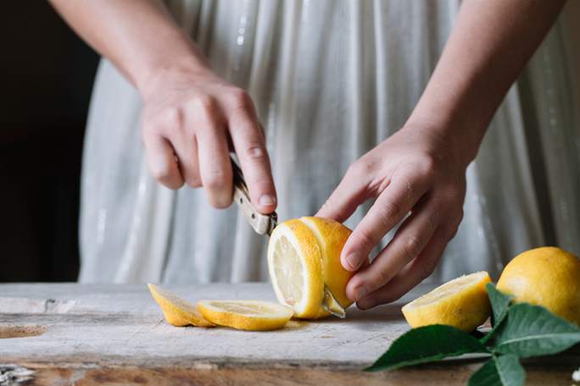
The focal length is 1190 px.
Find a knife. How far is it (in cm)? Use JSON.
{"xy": [268, 227], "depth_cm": 89.6}
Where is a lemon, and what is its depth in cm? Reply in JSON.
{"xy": [553, 283], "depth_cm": 73.6}
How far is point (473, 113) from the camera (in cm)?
97.5
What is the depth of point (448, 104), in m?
0.955
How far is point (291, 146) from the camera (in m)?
1.105
